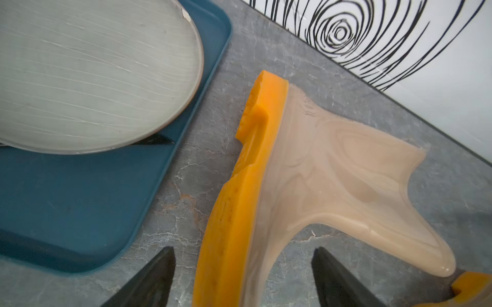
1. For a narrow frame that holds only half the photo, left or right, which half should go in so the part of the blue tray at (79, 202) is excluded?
right
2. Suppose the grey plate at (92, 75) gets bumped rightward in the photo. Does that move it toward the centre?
yes
